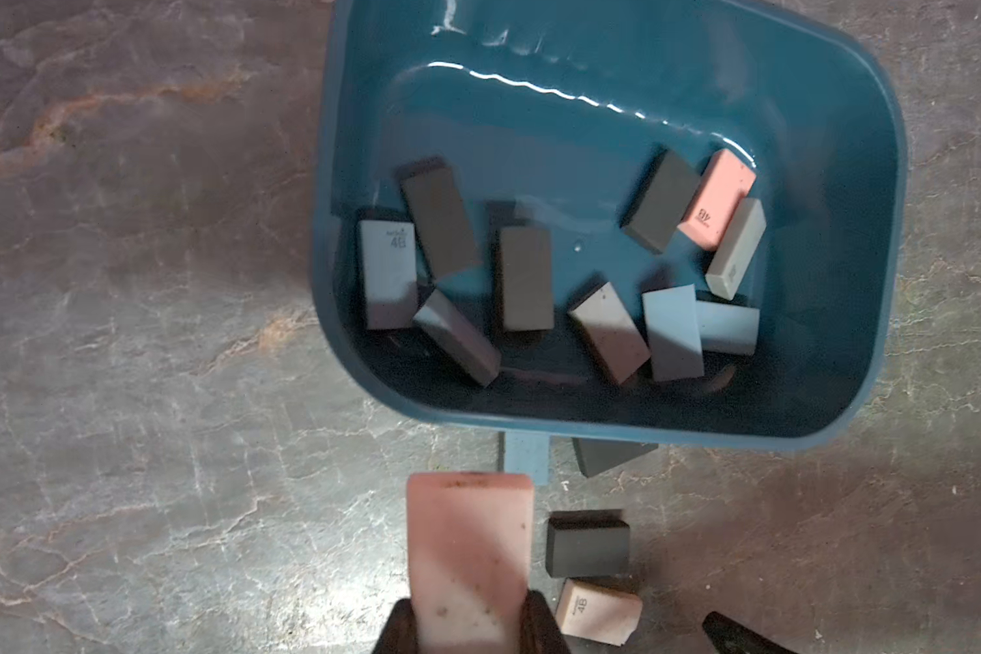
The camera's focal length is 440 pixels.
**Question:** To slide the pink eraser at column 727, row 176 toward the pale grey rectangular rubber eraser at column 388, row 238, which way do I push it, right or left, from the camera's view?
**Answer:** Left

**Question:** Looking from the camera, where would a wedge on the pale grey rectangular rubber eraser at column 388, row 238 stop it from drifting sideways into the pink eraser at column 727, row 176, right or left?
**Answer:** Right

